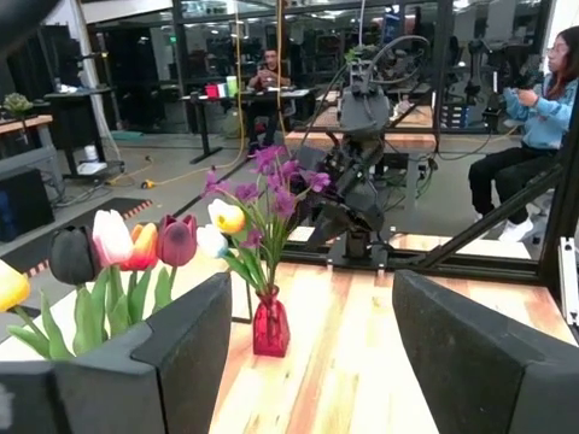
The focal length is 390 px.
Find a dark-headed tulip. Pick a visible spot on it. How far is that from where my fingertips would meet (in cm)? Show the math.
Where the fingertips would meet: pixel (316, 289), depth ≈ 11.0 cm
Dark-headed tulip: pixel (75, 264), depth ≈ 29.3 cm
Ahead = object depth − fingertip depth = 29.3 − 11.0 = 18.3 cm
Right of the fingertips ≈ -16.4 cm
Down from the fingertips ≈ 1.4 cm
Distance = √(ahead² + right² + down²) = √(18.3² + (-16.4)² + 1.4²) = 24.6 cm
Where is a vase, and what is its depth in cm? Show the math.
Location: (270, 318)
Edge pixels: (253, 322), (287, 320)
Size in the image = √((287 − 253)² + (322 − 320)²) = 34 px
Real size ≈ 5.4 cm
Distance from the camera = focal length × real size / size in the image = 390 × 5.4 / 34 = 61.9 cm
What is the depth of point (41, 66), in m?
3.722
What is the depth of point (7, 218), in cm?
295.1
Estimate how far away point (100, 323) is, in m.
0.320
